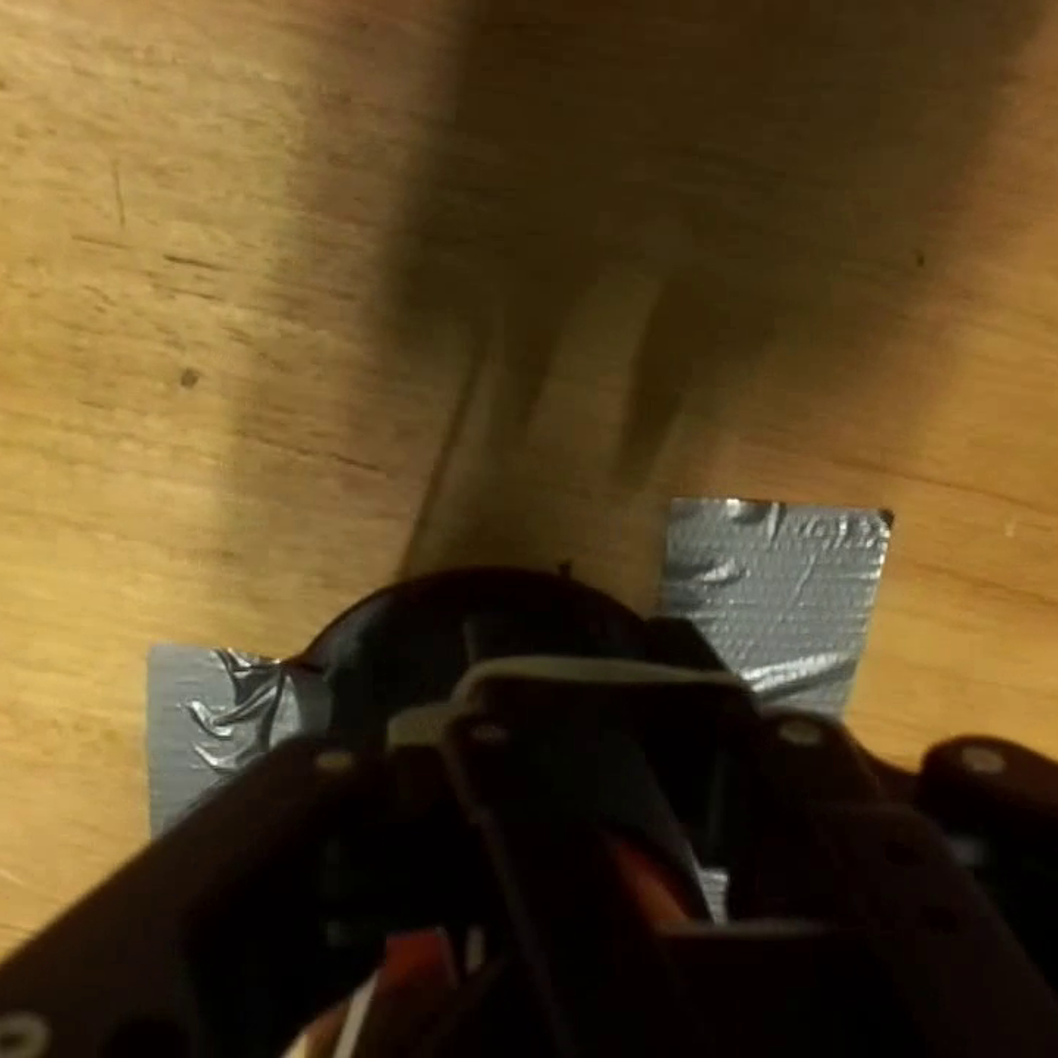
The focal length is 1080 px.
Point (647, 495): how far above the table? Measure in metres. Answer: 0.00
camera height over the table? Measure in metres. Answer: 0.22
